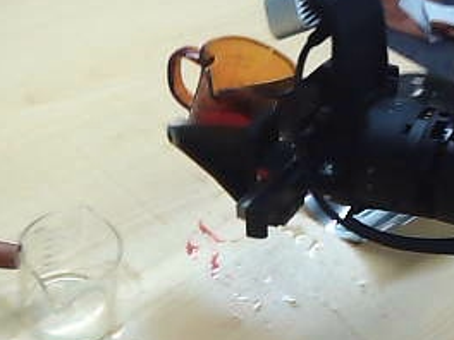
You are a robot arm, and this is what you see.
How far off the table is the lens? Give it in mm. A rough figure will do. ~373 mm
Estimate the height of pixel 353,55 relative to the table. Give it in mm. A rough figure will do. ~186 mm
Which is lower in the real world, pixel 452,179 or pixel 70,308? pixel 70,308
